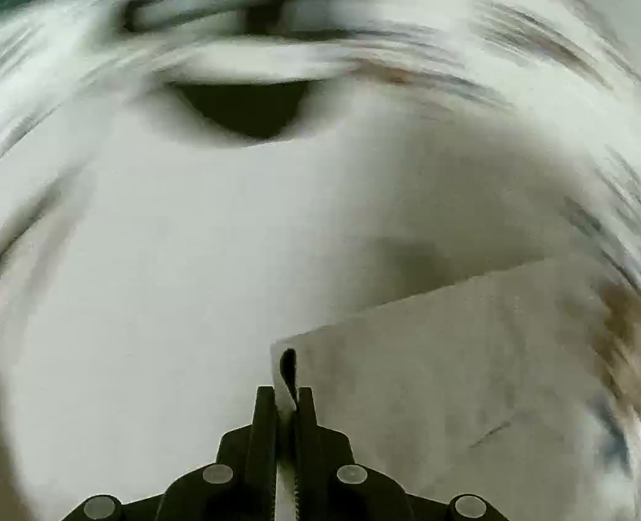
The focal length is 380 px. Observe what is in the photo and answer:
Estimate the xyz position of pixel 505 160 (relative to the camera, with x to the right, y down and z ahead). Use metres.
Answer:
(0.066, -0.037, 0.122)

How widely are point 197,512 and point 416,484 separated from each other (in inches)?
2.64

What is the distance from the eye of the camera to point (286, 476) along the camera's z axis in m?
0.085

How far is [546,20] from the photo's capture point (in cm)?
17.5

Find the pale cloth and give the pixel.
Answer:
[460, 374]

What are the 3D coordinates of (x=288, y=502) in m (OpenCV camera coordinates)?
(-0.007, 0.063, 0.086)

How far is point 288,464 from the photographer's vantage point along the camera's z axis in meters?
0.085

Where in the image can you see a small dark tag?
(287, 366)

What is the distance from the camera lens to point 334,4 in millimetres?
157

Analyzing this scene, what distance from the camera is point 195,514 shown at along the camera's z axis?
49 millimetres

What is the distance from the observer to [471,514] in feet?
0.177

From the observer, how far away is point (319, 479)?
2.54 inches

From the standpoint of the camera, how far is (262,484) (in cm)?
6.3
